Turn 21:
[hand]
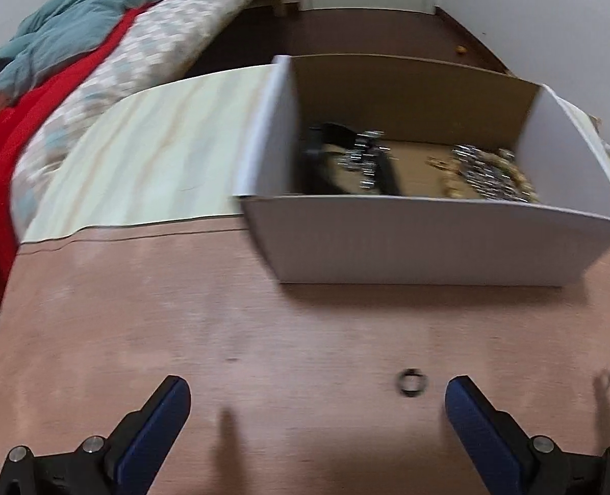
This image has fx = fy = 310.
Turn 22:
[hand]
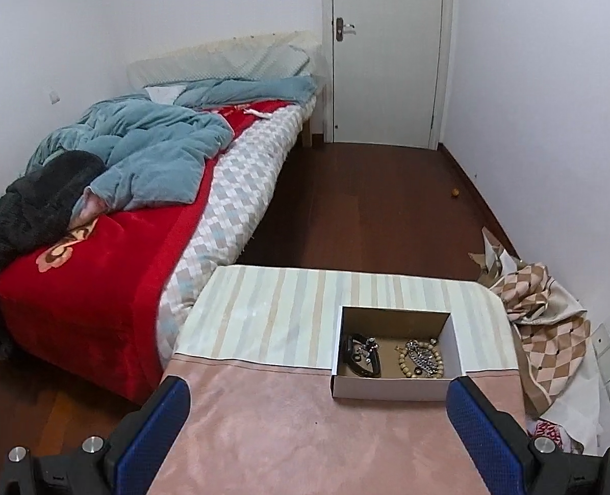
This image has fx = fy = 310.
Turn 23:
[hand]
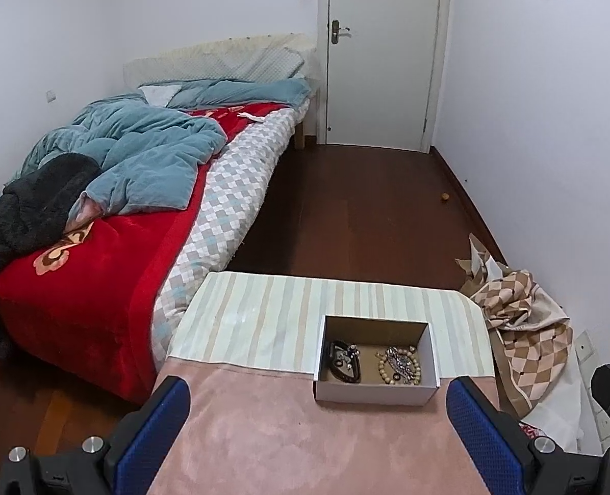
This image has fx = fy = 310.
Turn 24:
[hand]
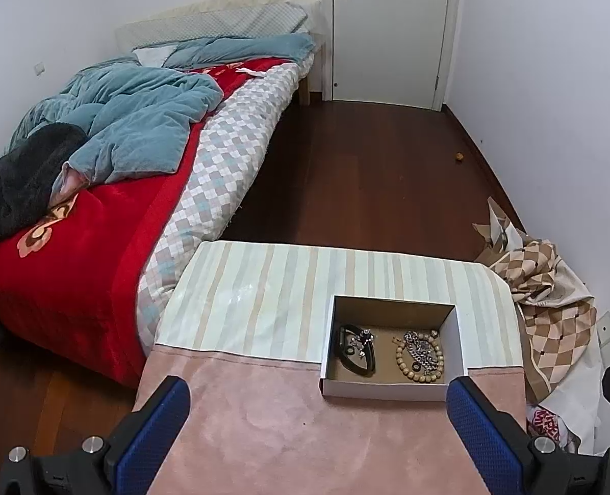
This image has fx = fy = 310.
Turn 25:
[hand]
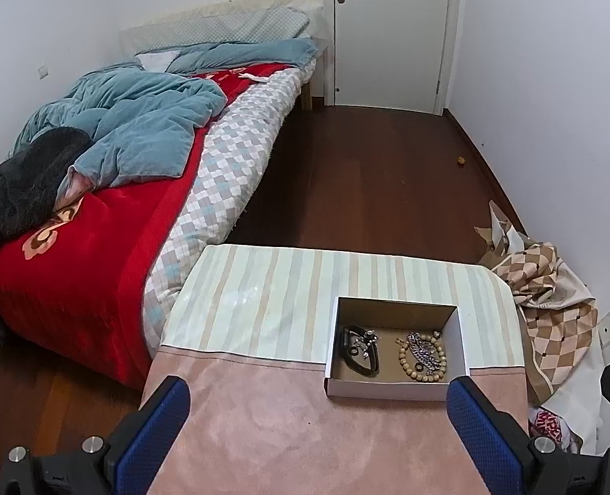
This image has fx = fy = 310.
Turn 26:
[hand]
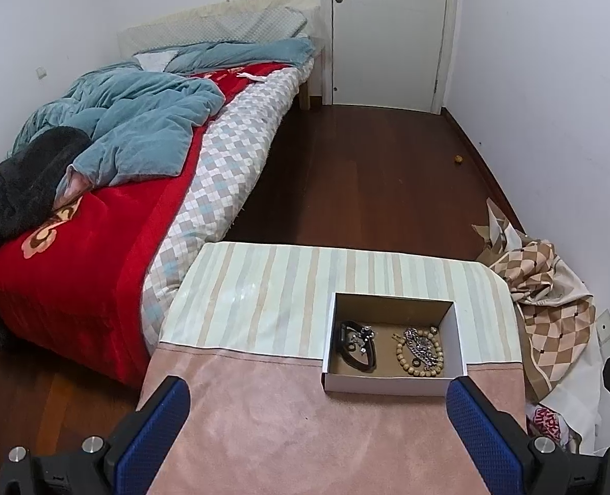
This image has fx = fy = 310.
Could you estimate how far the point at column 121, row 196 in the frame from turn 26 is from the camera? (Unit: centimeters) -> roughly 65.7 cm
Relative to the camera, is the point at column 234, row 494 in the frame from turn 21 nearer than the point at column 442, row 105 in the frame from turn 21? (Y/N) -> Y
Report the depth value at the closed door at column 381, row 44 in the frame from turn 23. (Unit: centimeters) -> roughly 190.1 cm
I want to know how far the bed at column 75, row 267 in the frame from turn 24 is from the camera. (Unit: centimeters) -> roughly 48.7 cm
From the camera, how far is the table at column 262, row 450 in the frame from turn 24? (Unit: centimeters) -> roughly 33.3 cm
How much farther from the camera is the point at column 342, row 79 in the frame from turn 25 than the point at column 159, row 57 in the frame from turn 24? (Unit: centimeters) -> 42.7 cm
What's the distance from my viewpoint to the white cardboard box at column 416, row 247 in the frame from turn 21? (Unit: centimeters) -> roughly 12.5 cm
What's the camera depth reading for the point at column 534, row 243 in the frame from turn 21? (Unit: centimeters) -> roughly 11.1 cm
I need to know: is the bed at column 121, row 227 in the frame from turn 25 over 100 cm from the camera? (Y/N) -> N
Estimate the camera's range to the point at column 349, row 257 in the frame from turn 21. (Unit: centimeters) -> roughly 13.6 cm
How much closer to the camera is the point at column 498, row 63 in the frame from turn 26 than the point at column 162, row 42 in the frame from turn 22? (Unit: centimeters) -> 69.2 cm
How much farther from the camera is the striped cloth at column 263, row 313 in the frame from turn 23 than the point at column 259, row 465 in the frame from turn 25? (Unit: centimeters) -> 25.7 cm
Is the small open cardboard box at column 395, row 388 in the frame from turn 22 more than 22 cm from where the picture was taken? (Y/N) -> Y
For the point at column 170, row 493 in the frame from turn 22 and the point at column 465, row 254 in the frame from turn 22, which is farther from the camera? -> the point at column 465, row 254 in the frame from turn 22
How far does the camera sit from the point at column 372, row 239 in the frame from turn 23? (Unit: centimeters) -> roughly 149.0 cm
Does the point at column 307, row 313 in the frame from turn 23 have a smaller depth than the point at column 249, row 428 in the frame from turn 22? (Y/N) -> N
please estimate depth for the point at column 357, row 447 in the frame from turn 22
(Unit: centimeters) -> roughly 35.0 cm
